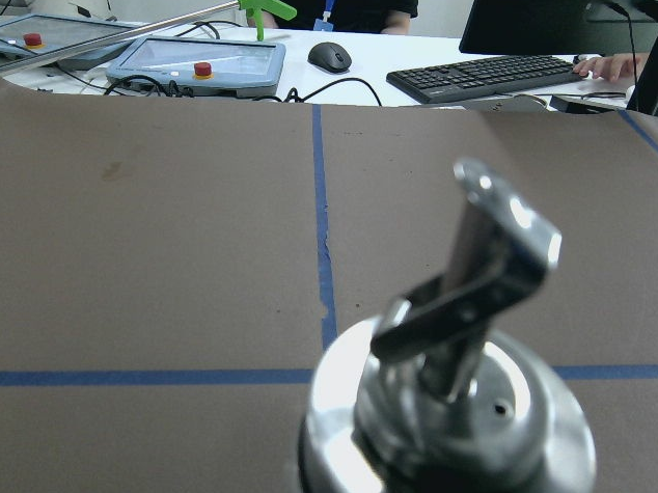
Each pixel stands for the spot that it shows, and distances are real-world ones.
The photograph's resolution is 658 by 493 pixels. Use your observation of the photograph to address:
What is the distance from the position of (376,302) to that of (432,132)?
29.1 centimetres

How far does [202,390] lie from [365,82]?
78.8 cm

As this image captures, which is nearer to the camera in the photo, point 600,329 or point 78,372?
point 78,372

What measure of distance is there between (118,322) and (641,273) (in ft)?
1.299

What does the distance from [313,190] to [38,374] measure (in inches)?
10.29

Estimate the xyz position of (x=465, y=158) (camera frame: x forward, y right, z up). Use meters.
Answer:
(0.516, 0.147, 0.095)

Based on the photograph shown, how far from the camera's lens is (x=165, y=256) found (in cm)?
36.2

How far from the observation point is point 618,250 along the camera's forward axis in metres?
0.406

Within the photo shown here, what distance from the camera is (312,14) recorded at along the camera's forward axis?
1424mm

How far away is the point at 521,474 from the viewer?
0.137m

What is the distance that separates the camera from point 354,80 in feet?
3.115

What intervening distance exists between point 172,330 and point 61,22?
1.017 meters

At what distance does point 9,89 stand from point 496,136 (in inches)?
22.38

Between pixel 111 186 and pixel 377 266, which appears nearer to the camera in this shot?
pixel 377 266

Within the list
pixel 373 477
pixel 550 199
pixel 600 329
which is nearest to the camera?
pixel 373 477

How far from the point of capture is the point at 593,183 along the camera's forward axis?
1.618ft

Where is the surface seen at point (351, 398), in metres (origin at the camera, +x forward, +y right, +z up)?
(0.157, 0.007, -0.050)

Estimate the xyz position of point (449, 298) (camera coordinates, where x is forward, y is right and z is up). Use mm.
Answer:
(131, 33, -14)

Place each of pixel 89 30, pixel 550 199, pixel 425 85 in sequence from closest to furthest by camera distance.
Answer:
pixel 550 199
pixel 425 85
pixel 89 30

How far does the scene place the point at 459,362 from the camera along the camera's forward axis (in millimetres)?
139

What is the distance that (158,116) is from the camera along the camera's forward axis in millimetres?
543

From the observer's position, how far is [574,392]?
0.957 ft

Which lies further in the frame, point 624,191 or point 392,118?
point 392,118
